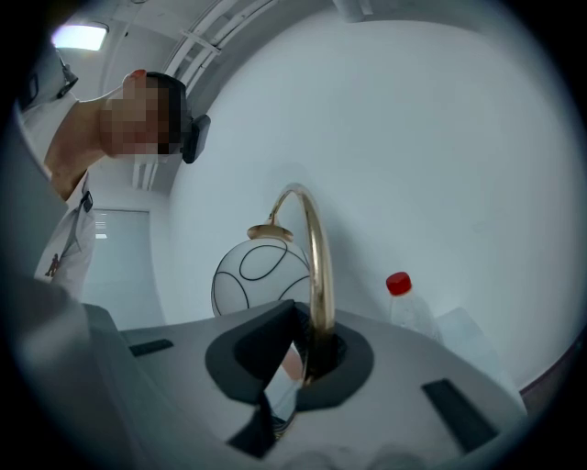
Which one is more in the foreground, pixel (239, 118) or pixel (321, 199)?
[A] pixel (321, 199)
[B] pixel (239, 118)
[A] pixel (321, 199)

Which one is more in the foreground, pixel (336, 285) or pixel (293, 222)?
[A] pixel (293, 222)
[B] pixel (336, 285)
[B] pixel (336, 285)

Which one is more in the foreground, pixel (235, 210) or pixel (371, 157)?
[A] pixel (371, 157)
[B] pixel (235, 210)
[A] pixel (371, 157)

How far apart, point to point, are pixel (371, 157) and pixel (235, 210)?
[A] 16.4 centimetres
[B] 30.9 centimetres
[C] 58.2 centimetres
[C] 58.2 centimetres

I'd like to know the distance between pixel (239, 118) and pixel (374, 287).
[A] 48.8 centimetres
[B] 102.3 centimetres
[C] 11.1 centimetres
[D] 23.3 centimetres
[B] 102.3 centimetres

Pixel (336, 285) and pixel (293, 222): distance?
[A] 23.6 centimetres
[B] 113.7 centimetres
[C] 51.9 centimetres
[A] 23.6 centimetres

